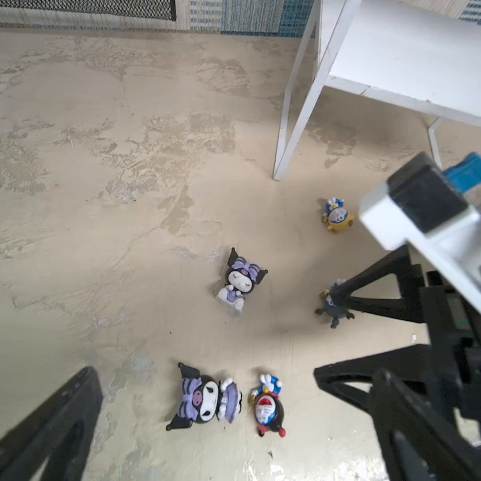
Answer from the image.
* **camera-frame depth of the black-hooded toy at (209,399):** 24.7 centimetres
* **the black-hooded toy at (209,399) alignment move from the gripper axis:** left: 2.7 centimetres / down: 15.1 centimetres
